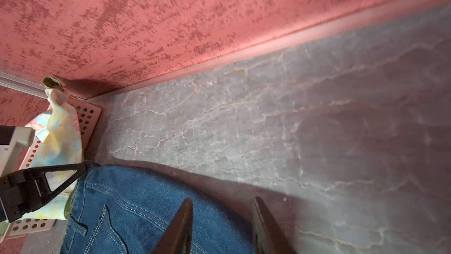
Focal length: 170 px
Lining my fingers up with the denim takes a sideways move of 14.0 cm to the left.
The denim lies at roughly 26.2 cm from the camera.
